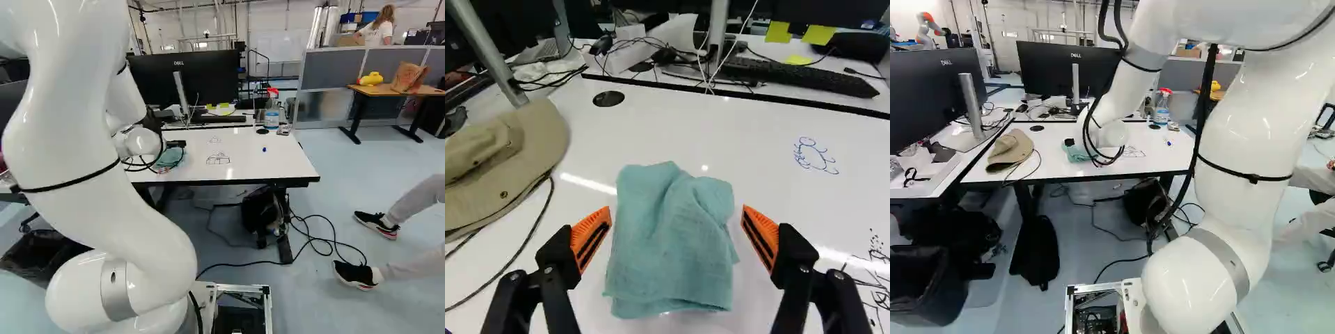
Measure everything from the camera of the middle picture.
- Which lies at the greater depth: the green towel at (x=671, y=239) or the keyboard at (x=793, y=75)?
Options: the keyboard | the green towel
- the keyboard
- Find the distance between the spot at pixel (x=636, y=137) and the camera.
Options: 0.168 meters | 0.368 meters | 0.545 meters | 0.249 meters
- 0.368 meters
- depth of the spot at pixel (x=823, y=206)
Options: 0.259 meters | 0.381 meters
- 0.259 meters
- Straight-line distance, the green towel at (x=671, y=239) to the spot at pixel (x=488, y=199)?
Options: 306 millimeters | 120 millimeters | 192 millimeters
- 306 millimeters
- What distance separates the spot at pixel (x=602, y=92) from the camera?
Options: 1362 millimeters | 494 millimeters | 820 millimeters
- 494 millimeters
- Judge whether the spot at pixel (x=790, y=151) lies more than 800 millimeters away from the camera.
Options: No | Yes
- No
